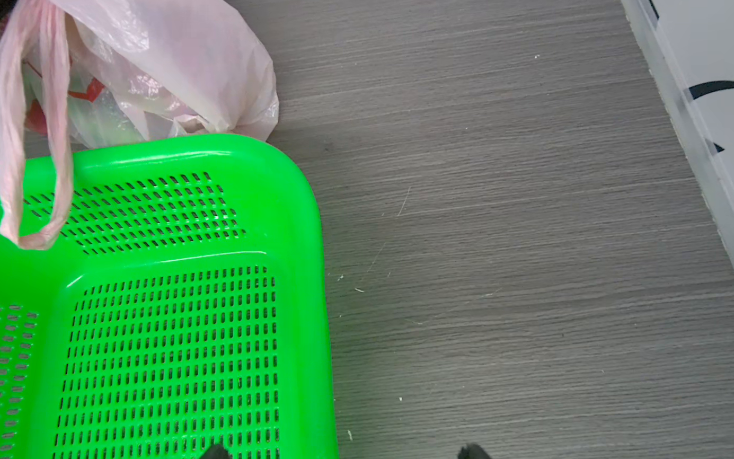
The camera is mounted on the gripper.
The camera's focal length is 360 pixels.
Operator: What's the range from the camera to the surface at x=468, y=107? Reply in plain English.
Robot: Depth: 34.8 centimetres.
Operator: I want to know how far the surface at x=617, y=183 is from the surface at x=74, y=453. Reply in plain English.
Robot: roughly 46.6 centimetres
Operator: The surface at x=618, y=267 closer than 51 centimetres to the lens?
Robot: yes
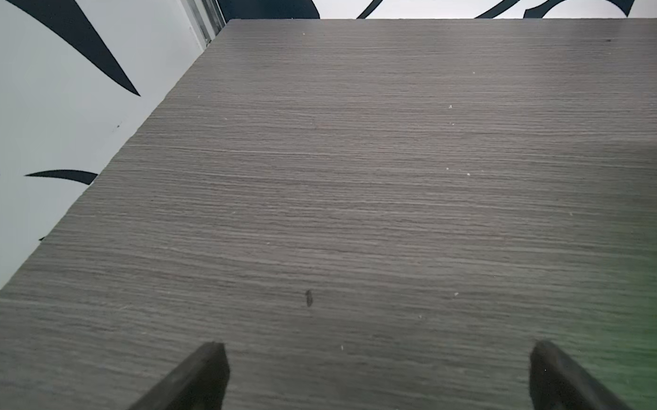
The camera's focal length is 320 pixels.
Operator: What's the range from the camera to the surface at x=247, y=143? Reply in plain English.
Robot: Depth: 27.4 centimetres.
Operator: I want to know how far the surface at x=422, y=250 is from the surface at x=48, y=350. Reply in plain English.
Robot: roughly 21.0 centimetres
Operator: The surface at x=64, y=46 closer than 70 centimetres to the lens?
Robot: yes
